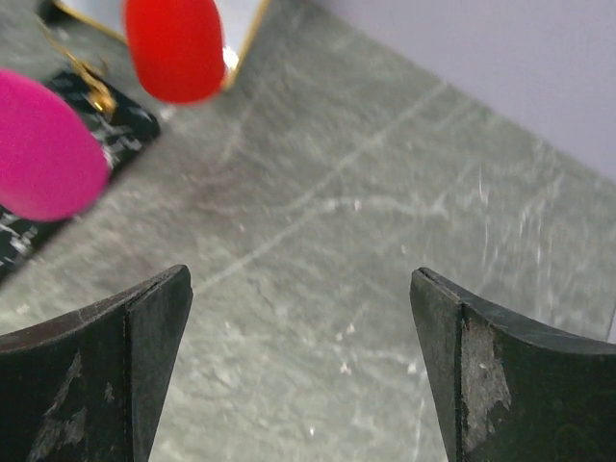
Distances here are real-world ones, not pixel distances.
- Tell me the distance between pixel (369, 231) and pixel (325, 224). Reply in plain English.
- The distance is about 5.3 cm.
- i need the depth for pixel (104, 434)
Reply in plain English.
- 8.5 cm.
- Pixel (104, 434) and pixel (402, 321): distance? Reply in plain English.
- Straight line: 37.0 cm.
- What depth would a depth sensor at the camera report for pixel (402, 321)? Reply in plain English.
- Roughly 42.1 cm.
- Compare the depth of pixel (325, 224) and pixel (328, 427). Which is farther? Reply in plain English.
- Pixel (325, 224) is farther.
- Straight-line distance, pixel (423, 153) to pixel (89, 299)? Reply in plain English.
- Roughly 42.8 cm in a straight line.
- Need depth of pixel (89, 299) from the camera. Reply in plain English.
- Its depth is about 38.0 cm.
